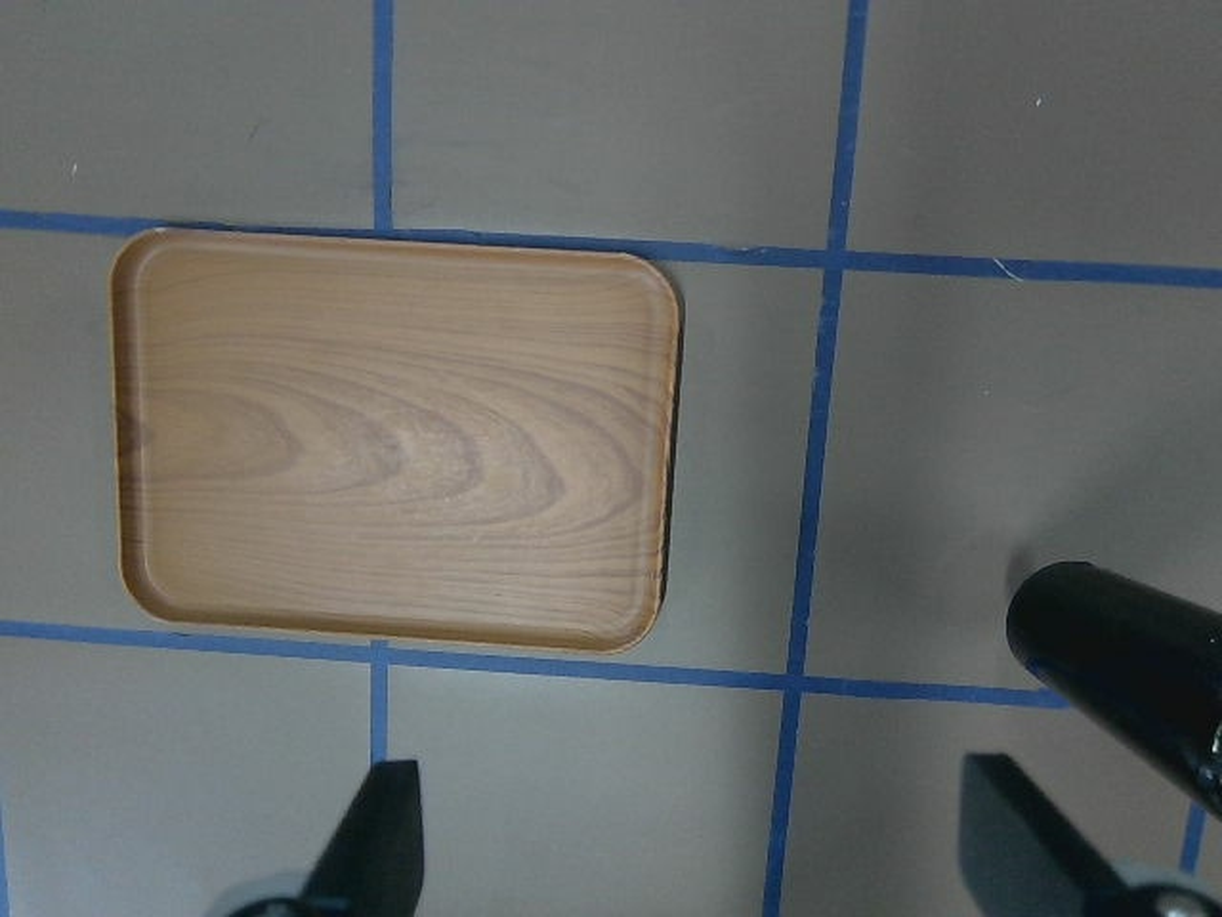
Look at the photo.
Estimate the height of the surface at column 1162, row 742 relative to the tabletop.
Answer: 153 mm
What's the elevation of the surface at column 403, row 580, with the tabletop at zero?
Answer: 0 mm
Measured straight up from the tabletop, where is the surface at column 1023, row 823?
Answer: 376 mm
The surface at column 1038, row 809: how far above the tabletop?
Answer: 372 mm
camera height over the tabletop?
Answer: 486 mm
